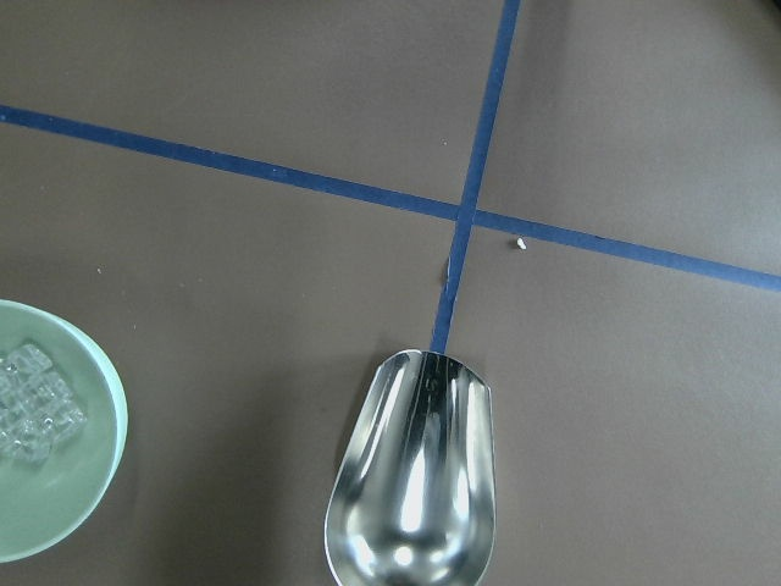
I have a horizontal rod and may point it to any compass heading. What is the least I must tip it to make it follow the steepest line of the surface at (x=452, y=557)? approx. 22 deg
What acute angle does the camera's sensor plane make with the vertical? approx. 86 deg
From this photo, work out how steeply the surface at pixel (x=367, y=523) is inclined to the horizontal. approx. 19 deg
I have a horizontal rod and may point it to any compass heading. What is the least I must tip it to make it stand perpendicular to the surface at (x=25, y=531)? approx. 21 deg
